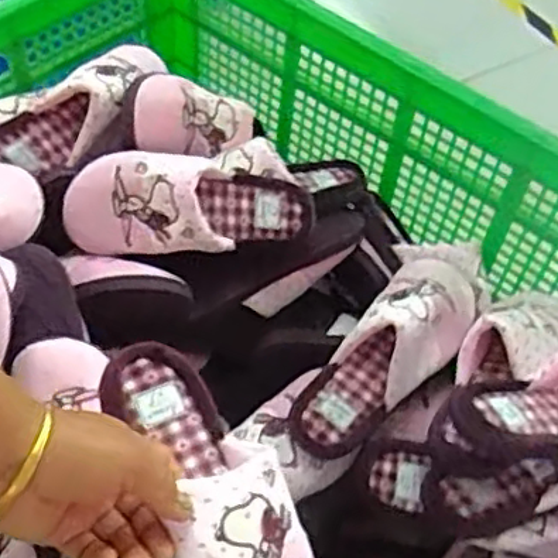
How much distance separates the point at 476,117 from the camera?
78.3cm

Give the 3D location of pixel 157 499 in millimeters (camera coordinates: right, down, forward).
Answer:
(-68, 124, 437)

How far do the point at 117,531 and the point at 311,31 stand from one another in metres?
0.58

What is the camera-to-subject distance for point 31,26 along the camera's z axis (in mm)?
848

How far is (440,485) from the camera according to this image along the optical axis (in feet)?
2.28

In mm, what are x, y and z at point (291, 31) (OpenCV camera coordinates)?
(14, -271, 875)

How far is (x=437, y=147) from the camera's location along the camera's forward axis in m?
0.84

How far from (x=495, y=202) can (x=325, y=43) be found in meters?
0.25

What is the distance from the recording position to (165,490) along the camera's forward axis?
438 mm

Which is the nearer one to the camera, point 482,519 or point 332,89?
point 482,519

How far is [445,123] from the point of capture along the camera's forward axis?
81.2cm

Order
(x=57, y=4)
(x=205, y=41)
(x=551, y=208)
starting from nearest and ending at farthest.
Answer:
(x=551, y=208)
(x=57, y=4)
(x=205, y=41)

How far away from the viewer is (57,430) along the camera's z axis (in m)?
0.41

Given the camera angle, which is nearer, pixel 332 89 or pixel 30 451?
pixel 30 451

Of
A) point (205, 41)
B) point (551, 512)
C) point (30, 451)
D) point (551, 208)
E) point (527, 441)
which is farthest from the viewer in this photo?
point (205, 41)

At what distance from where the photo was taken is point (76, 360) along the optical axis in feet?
2.17

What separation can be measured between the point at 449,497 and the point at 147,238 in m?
0.37

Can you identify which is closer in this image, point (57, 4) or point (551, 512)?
point (551, 512)

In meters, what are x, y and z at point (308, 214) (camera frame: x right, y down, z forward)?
(0.030, -0.065, 0.797)

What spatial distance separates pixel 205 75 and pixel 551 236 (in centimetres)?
47.6

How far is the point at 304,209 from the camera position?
0.80m

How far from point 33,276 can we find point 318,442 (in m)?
0.30

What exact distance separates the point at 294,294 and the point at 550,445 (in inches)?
12.56
